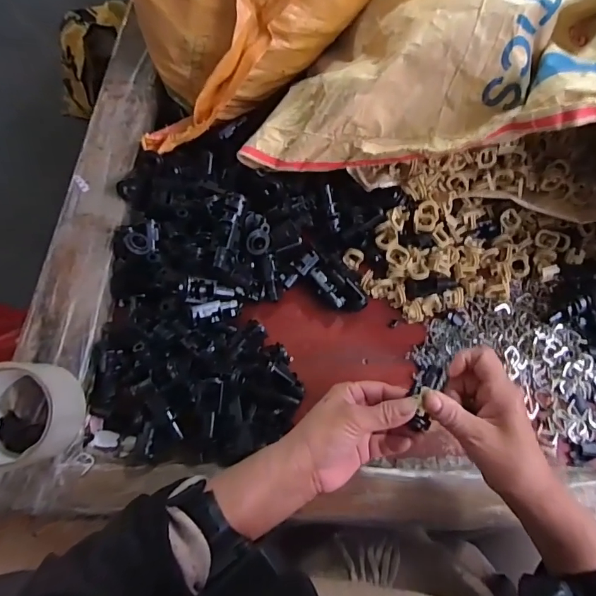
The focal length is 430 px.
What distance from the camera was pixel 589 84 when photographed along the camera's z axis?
34.6cm

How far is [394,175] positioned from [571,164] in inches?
8.25

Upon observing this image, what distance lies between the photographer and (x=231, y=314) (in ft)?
1.513

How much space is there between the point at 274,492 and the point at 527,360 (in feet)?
0.988

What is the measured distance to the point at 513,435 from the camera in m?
0.304

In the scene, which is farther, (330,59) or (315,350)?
(330,59)

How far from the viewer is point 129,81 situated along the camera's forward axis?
56.9 cm

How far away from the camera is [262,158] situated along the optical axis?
0.470 m

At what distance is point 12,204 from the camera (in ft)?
5.900

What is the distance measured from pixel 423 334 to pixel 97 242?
37.3 cm

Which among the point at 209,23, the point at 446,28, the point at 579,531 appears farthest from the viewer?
the point at 209,23

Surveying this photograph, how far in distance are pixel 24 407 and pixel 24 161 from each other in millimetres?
1819

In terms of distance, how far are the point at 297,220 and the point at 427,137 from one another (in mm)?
161

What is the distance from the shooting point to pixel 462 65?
0.400m

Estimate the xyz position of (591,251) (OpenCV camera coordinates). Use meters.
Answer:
(0.354, -0.056, 0.489)

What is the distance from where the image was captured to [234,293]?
45.3 centimetres

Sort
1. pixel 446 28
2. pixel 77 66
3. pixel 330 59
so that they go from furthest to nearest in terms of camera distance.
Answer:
1. pixel 77 66
2. pixel 330 59
3. pixel 446 28

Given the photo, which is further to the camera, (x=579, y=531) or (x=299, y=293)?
(x=299, y=293)

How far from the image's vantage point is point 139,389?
42.6 centimetres

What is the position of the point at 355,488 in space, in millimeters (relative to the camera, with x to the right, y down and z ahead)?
(55, 181, 411)

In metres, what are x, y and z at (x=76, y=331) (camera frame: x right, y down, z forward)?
(-0.219, 0.033, 0.450)

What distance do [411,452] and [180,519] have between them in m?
0.232

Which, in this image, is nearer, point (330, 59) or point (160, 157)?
point (160, 157)
